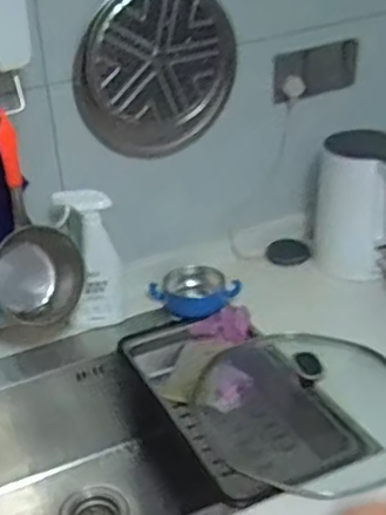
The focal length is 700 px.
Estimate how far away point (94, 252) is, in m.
1.145
